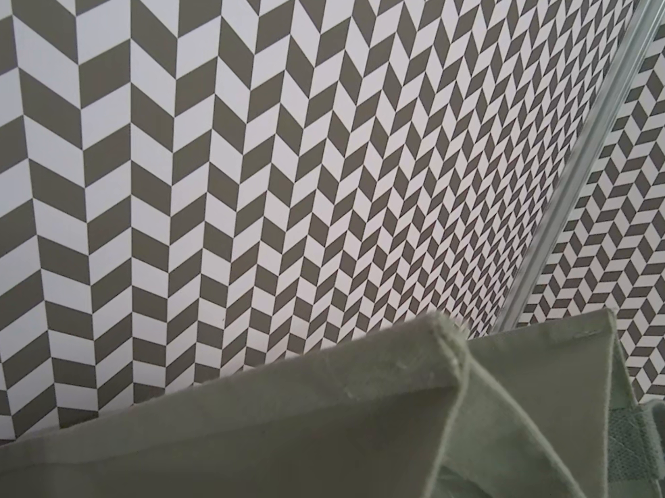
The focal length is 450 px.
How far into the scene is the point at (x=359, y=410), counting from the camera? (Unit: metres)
0.091 meters
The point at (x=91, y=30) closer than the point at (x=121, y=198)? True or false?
True
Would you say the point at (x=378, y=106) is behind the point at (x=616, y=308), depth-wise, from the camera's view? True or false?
False
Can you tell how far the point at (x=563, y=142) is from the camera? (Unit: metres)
0.671 meters
